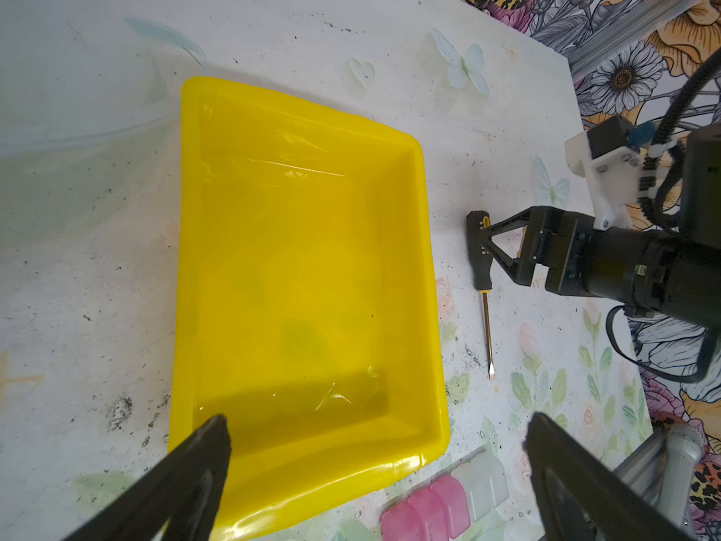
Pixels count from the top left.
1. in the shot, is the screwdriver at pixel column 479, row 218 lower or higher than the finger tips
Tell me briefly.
The screwdriver at pixel column 479, row 218 is higher in the shot.
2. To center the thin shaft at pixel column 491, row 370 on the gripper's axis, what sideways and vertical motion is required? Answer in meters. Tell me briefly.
Go 0.128 m to the right and 0.181 m down.
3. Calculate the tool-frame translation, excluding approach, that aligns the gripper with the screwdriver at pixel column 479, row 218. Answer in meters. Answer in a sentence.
The gripper should go 0.117 m to the right and 0.033 m down.
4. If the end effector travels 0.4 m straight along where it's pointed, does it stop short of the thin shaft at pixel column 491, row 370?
No.
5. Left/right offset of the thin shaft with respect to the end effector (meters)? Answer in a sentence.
Measured left/right from the fingertips, the thin shaft sits 0.128 m to the right.
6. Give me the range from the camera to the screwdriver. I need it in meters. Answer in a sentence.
The z-distance from the camera to the screwdriver is 0.370 m.
